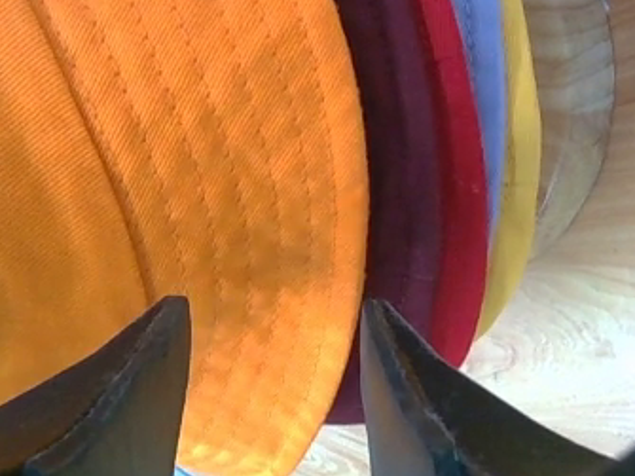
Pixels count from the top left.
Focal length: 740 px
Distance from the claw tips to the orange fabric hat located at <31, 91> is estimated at 64 mm.
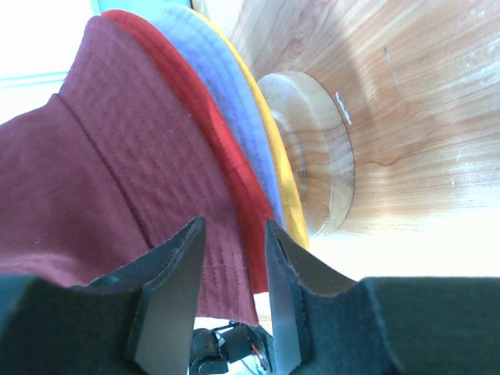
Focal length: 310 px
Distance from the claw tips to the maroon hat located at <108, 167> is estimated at 70 mm.
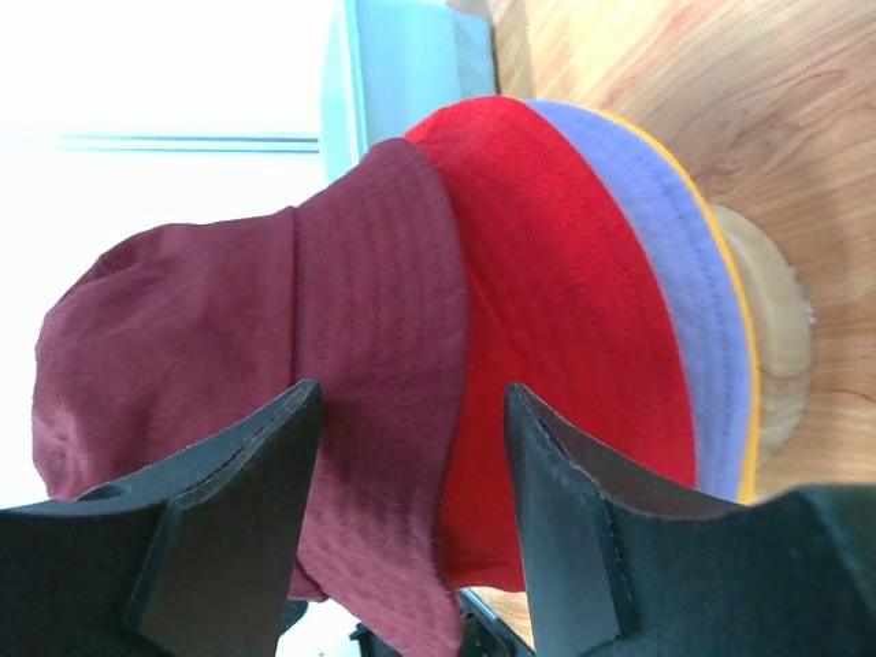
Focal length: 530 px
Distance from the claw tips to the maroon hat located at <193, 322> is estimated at 76 mm.
